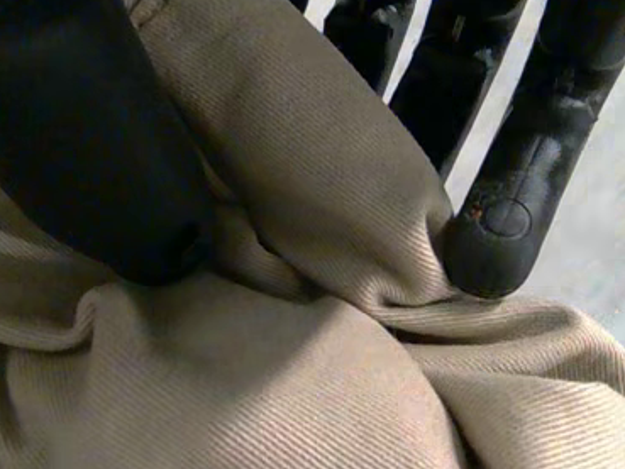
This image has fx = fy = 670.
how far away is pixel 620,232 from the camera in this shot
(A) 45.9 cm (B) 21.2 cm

A

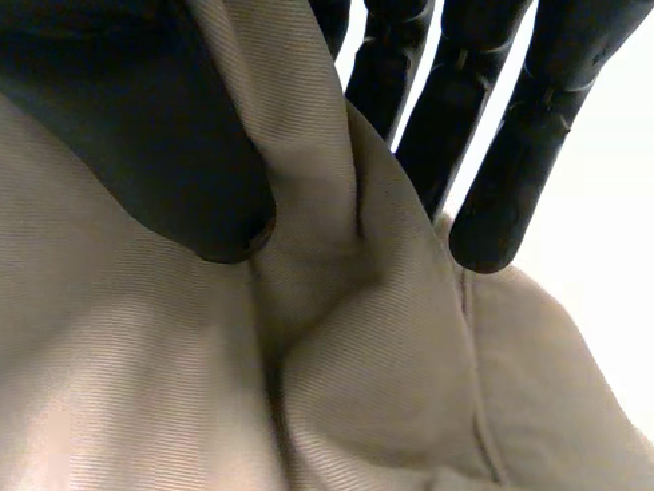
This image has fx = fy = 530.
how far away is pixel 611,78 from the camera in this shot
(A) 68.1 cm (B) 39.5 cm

A

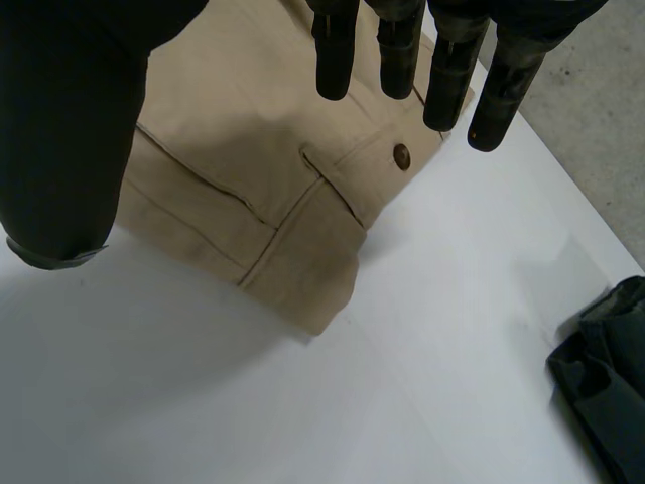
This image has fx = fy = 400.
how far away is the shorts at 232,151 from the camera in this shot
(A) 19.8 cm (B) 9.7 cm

A

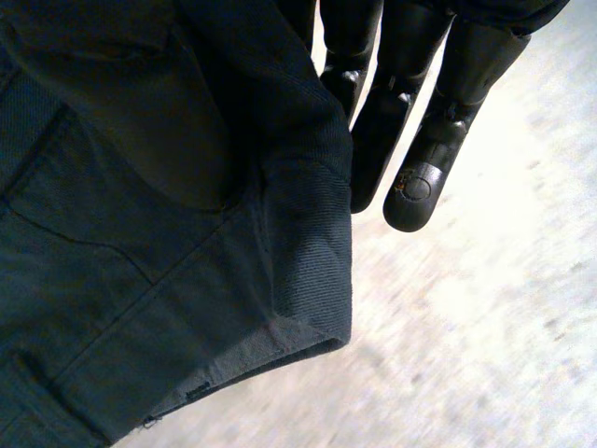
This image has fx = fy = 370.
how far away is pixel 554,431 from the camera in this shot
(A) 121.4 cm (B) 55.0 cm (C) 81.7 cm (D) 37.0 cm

B

